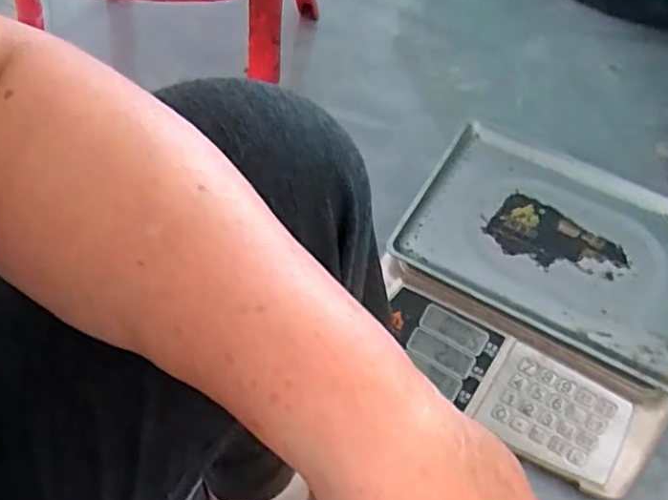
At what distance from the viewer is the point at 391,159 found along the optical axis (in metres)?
0.94

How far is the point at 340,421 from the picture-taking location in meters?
0.18

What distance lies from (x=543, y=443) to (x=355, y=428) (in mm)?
556

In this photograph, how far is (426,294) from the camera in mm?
703

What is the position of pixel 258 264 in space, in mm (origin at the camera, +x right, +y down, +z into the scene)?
(-25, 5, 199)

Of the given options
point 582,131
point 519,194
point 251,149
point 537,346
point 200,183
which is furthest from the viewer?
point 582,131

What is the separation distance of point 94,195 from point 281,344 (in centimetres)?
8.5

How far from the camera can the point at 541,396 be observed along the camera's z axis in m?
0.67

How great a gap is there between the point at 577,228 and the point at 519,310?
5.20 inches

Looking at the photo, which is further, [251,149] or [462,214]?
[462,214]

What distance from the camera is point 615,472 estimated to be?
0.66m

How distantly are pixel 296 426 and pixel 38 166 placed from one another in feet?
0.42

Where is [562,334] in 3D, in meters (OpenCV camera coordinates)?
(0.239, 0.091, 0.678)

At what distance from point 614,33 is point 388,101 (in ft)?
1.42

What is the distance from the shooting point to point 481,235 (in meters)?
0.73

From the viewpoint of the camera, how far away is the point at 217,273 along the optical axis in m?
0.19

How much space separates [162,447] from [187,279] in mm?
143

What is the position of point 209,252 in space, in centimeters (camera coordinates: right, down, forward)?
(-4.1, 0.1, 19.9)

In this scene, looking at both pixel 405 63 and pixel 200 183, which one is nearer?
pixel 200 183

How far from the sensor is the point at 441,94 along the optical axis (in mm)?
1008

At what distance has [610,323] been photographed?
676 millimetres

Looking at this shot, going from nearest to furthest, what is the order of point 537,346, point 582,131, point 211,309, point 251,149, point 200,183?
1. point 211,309
2. point 200,183
3. point 251,149
4. point 537,346
5. point 582,131

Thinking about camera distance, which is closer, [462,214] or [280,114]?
[280,114]
